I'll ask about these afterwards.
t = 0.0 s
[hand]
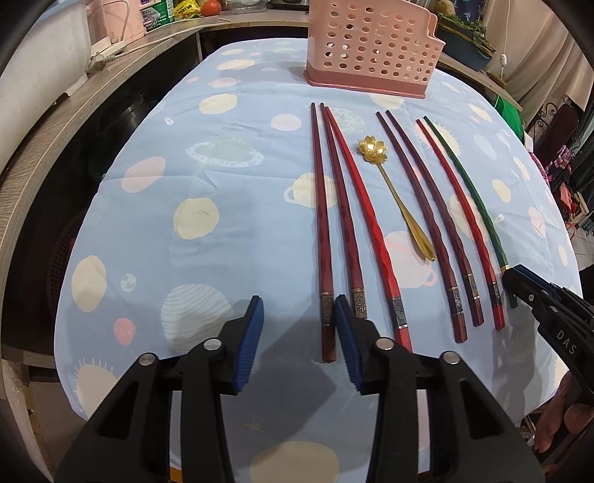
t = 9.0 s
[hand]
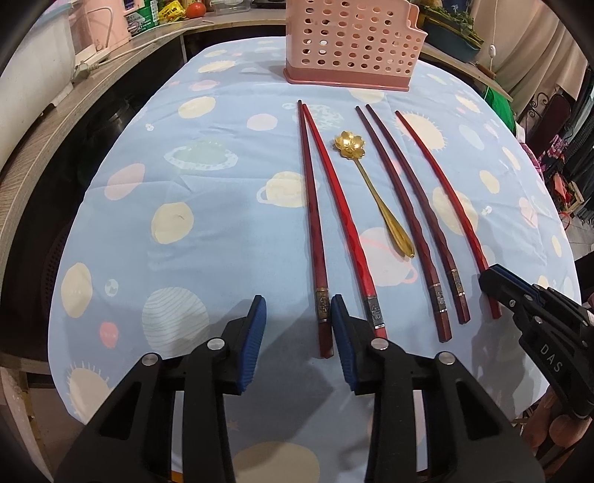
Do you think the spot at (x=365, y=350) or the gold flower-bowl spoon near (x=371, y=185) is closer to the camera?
the spot at (x=365, y=350)
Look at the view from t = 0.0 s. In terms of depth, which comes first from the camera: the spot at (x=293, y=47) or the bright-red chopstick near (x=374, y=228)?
the bright-red chopstick near (x=374, y=228)
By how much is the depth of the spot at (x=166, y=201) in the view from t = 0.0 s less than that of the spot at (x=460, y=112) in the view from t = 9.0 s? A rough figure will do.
4 inches
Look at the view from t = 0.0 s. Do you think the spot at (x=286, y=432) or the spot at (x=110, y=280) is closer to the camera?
the spot at (x=286, y=432)
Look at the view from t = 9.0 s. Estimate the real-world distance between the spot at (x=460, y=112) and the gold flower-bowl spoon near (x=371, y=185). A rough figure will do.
about 11 inches
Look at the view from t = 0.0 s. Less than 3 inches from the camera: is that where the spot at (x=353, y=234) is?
no
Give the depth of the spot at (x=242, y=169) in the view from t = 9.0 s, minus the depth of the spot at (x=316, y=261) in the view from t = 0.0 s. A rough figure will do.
1 inch
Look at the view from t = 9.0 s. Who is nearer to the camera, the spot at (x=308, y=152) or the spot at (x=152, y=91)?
the spot at (x=308, y=152)
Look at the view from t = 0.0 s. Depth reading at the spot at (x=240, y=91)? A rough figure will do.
about 9 inches
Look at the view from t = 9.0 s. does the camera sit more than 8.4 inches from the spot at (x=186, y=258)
no
